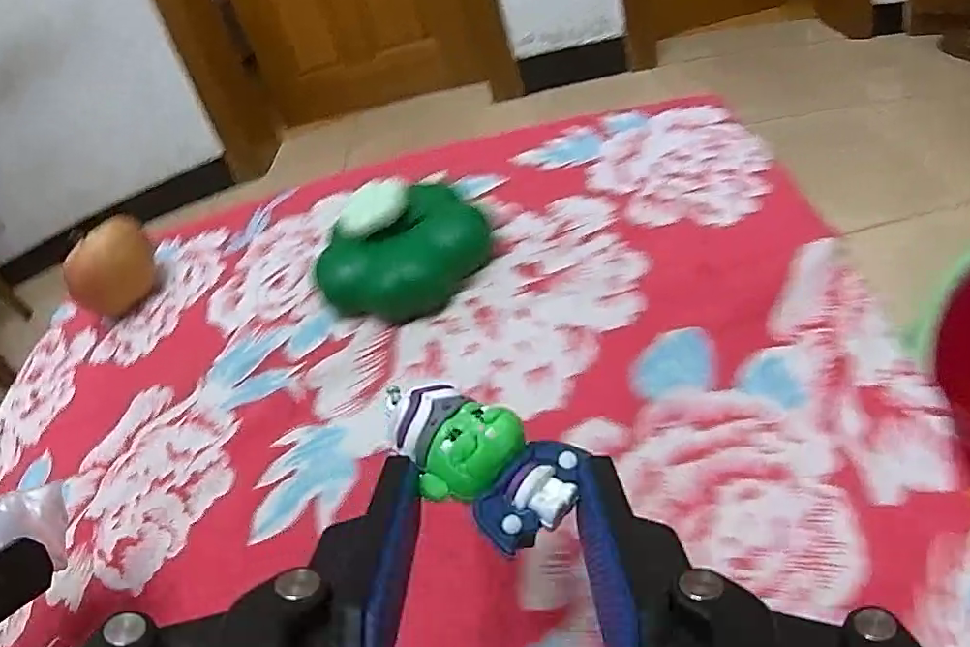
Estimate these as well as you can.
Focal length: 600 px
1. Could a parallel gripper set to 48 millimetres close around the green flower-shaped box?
No
